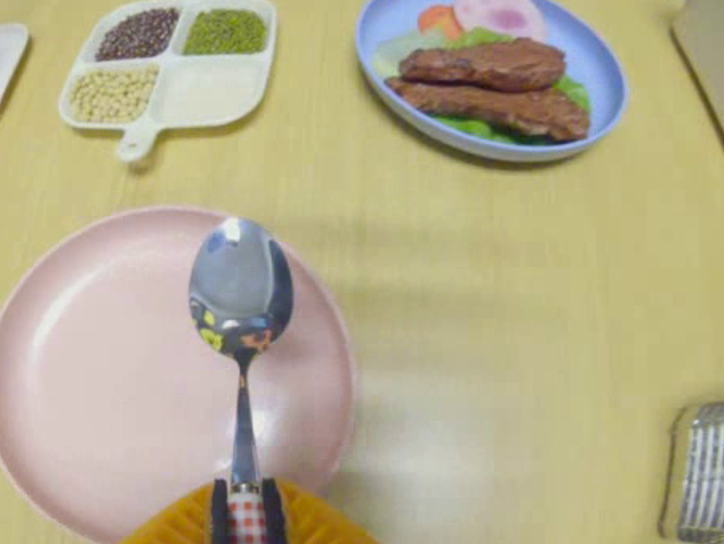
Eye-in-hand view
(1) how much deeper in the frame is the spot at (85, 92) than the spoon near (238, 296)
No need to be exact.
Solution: 0.16 m
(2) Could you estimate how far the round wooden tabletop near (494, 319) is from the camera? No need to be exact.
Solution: 0.30 m
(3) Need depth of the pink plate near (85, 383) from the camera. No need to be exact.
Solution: 0.26 m
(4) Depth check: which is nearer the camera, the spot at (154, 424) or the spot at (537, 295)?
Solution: The spot at (154, 424)
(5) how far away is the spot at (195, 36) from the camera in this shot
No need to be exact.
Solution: 0.36 m
